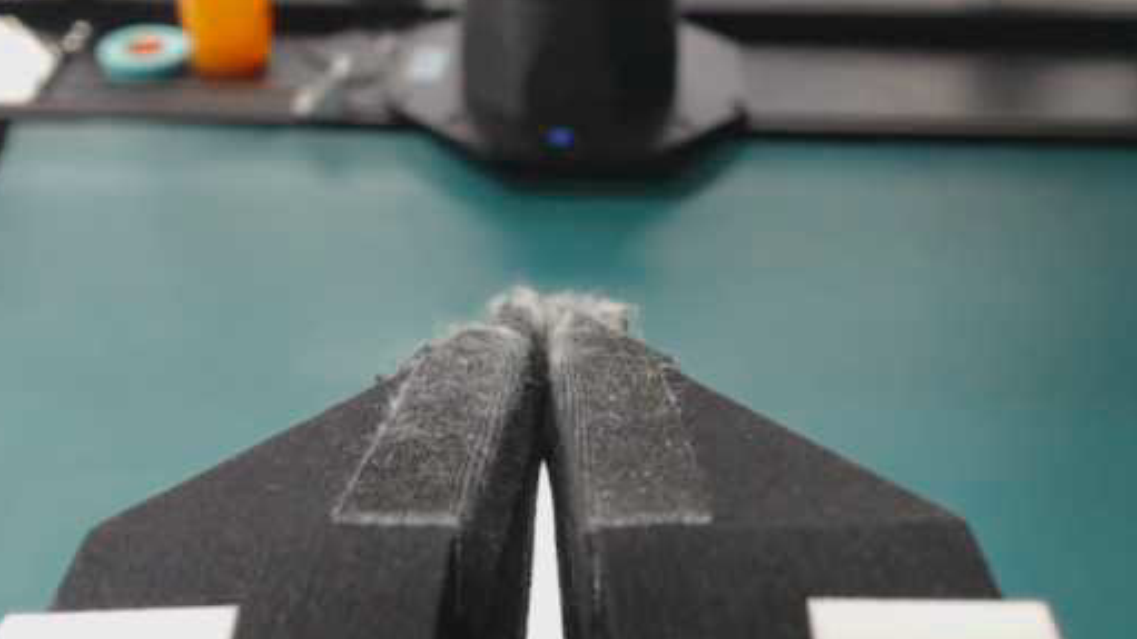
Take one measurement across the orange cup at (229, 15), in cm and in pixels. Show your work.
Physical size: about 5.6 cm
Edge pixels: (181, 15), (270, 15)
Size in pixels = 270 - 181 = 89 px
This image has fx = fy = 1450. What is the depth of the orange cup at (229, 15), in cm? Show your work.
Distance from the camera = focal length * physical size / size in pixels = 1450 * 5.6 / 89 = 91.2 cm
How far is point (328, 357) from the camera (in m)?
0.664
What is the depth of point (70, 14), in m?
1.001
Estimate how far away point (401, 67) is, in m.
0.906
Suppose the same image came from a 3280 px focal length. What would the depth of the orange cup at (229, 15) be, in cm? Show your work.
Distance from the camera = focal length * physical size / size in pixels = 3280 * 5.6 / 89 = 206.4 cm
